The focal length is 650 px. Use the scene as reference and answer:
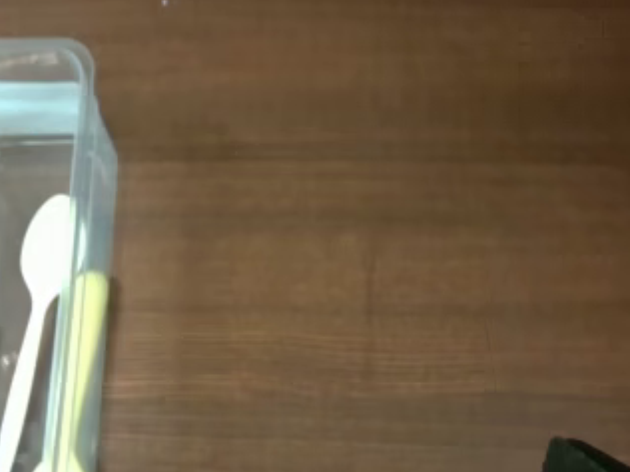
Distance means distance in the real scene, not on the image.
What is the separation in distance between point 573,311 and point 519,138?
0.374 feet

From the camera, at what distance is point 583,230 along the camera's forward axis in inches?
16.36

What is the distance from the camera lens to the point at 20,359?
0.368m

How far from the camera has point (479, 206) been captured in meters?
0.418

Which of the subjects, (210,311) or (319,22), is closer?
(210,311)

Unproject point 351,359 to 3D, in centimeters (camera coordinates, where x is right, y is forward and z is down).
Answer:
(2.0, 38.2, 7.1)

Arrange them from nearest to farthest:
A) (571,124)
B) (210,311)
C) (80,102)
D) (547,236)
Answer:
1. (80,102)
2. (210,311)
3. (547,236)
4. (571,124)

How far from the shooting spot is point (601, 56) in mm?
459

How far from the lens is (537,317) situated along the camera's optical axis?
0.396 metres

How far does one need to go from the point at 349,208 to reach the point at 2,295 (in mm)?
225

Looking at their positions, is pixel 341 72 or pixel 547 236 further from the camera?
pixel 341 72

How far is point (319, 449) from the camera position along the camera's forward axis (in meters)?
0.364

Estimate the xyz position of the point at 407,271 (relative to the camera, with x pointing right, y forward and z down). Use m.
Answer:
(0.054, 0.401, 0.022)

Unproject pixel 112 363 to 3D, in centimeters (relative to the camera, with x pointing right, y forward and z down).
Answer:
(-12.0, 37.3, 7.6)

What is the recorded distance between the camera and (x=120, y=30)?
45.1 centimetres

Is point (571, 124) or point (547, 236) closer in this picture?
point (547, 236)

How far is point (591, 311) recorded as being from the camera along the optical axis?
0.399 meters

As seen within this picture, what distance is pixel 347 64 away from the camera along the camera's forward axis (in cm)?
44.9

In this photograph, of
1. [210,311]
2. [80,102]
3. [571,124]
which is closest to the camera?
[80,102]

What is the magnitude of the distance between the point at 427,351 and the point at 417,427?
0.141ft

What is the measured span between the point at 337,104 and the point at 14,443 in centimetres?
29.2

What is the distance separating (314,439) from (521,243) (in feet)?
0.561

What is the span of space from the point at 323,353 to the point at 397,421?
55 millimetres
